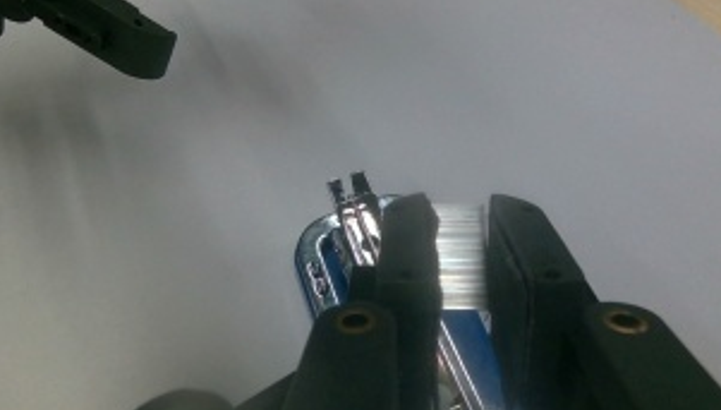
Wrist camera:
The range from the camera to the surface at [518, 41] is 0.285 meters.
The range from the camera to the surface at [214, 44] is 0.316 meters.
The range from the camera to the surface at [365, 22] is 0.312 meters.
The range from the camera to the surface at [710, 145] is 0.226 meters.
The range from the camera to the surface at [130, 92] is 0.300 meters.
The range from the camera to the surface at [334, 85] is 0.282 meters.
